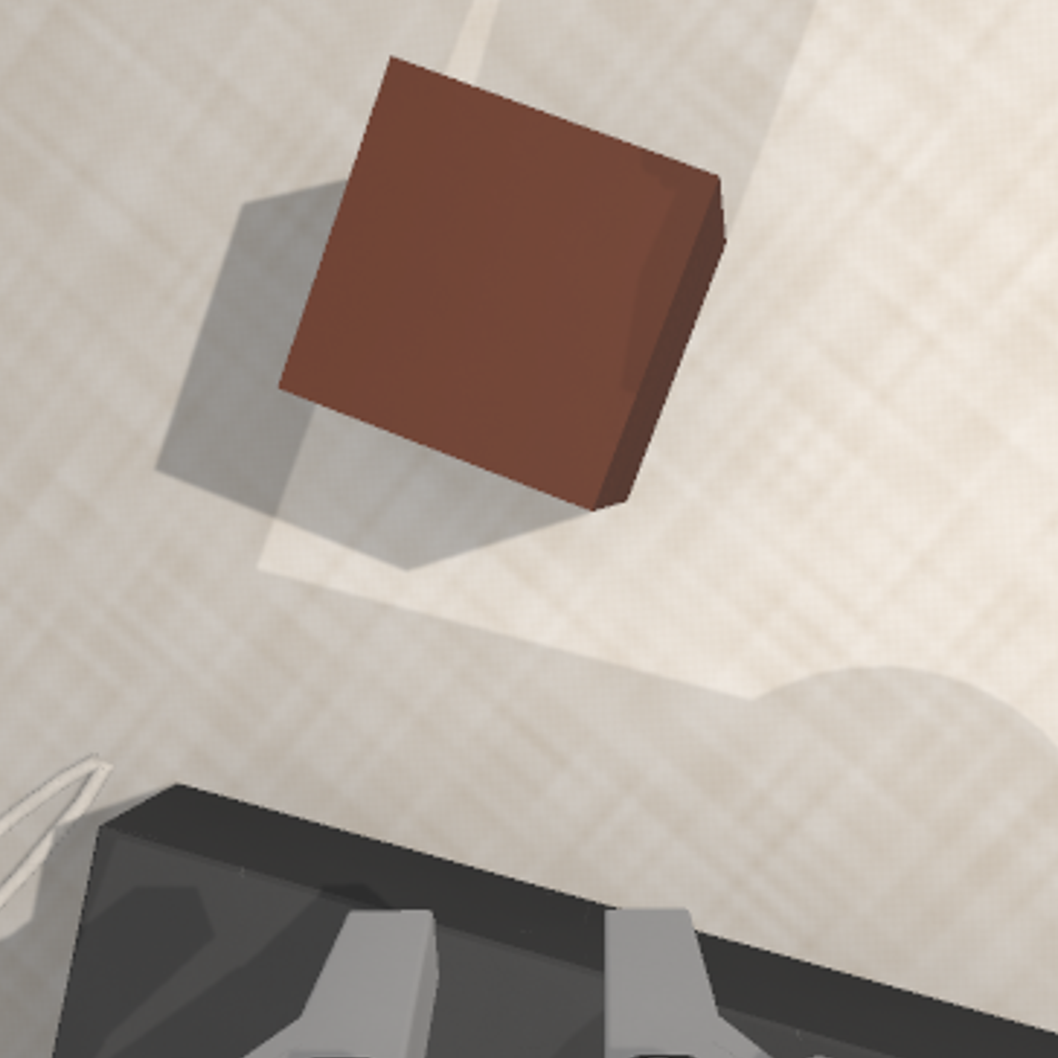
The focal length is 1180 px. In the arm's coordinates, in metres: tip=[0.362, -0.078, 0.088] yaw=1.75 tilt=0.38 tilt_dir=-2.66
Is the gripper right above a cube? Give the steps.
Cube: pixel (507, 286)
Where the gripper would land: (612, 750)
Gap right in the image ≈ -0.009 m
Gap up in the image ≈ 0.081 m
Image right, in the arm's axes = (cos(yaw), sin(yaw)) = (cos(1.75), sin(1.75)) = (-0.178, 0.984)
Image up, in the arm's axes = (-sin(yaw), cos(yaw)) = (-0.984, -0.178)
Move = gap right * image right + gap up * image up = -0.009 * (-0.178, 0.984) + 0.081 * (-0.984, -0.178) = (-0.078, -0.023) m
New position = tip + move = (0.362, -0.078) + (-0.078, -0.023) = (0.284, -0.101) m
Distance to move = sqrt((-0.078)^2 + (-0.023)^2) = 0.081 m
Lined up (within 0.02 m)? 0.081 >= 0.02, so no
